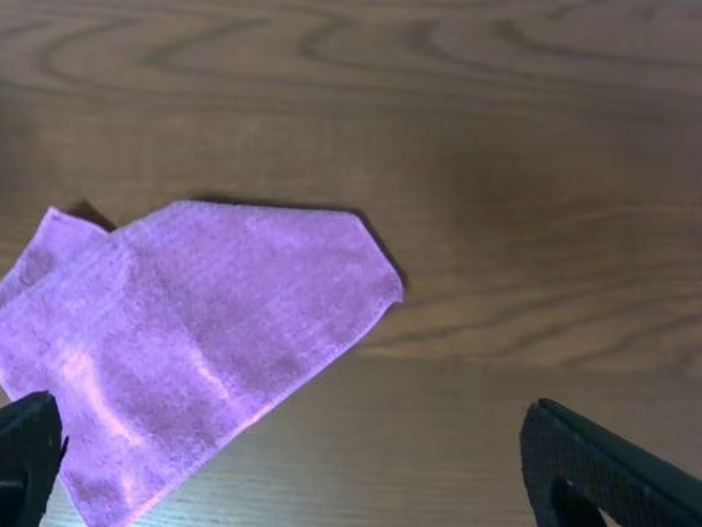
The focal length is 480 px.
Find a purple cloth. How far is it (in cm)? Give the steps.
Position in the image: (171, 316)
Edges: (111, 233), (259, 417)
Size in pixels = sqrt((259 - 111)^2 + (417 - 233)^2) = 236 px
Real size ≈ 16.9 cm
Distance = focal length * real size / size in pixels = 480 * 16.9 / 236 = 34.4 cm
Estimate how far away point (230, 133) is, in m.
0.396
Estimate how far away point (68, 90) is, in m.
0.421
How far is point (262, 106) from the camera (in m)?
0.400
